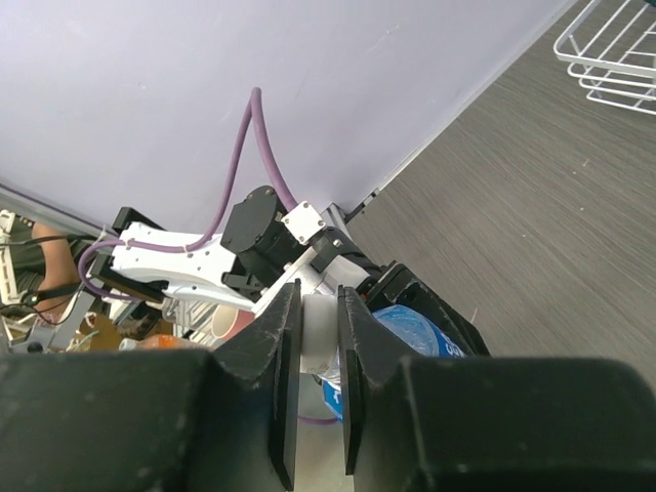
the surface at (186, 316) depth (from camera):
106 centimetres
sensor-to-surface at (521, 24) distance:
70 centimetres
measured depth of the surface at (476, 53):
72 centimetres
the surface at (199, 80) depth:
62 centimetres
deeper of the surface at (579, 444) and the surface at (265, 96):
the surface at (265, 96)
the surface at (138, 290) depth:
50 centimetres
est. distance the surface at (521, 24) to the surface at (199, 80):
56 centimetres
